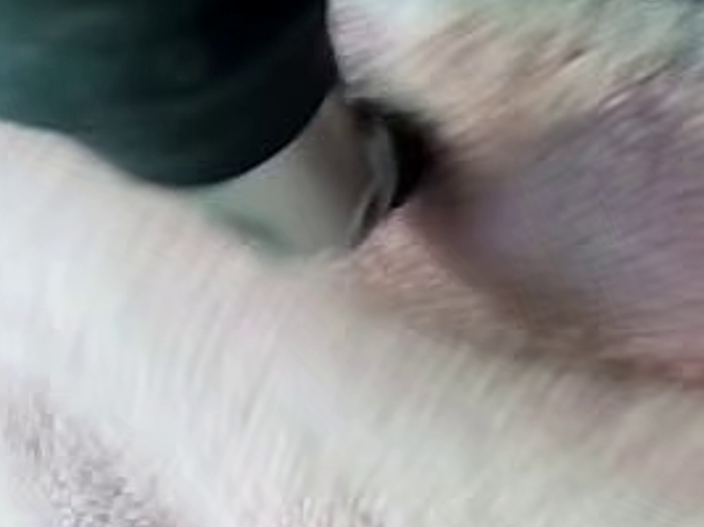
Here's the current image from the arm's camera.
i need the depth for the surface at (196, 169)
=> Estimated at 0.089 metres.
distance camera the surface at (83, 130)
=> I'd say 0.078 metres.
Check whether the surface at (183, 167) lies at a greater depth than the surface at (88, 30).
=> yes
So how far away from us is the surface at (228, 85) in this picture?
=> The depth is 0.076 metres.
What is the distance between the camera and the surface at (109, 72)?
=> Maybe 0.068 metres.
